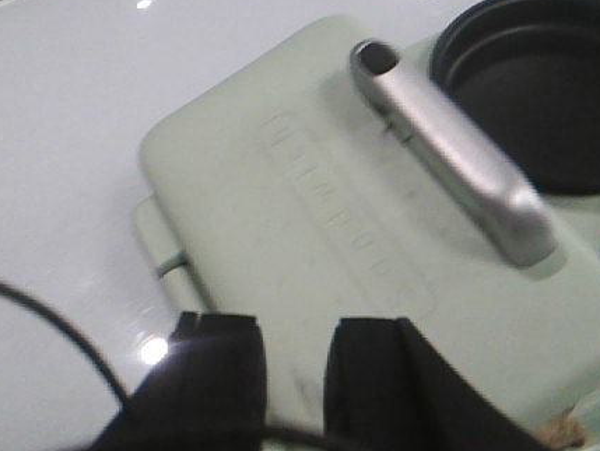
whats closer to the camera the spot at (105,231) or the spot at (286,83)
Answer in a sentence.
Comparing the spot at (105,231) and the spot at (286,83), the smaller distance from the camera belongs to the spot at (286,83).
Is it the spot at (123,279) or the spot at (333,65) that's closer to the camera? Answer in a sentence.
Weighing the spot at (123,279) against the spot at (333,65) for camera distance, the nearer is the spot at (333,65).
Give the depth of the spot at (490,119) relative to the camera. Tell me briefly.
The spot at (490,119) sits 43.4 cm from the camera.
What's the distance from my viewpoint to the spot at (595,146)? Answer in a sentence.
The camera is separated from the spot at (595,146) by 41.2 cm.
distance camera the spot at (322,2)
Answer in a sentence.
The distance from the camera to the spot at (322,2) is 59.1 cm.
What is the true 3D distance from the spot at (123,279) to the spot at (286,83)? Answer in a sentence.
The distance from the spot at (123,279) to the spot at (286,83) is 18.2 cm.
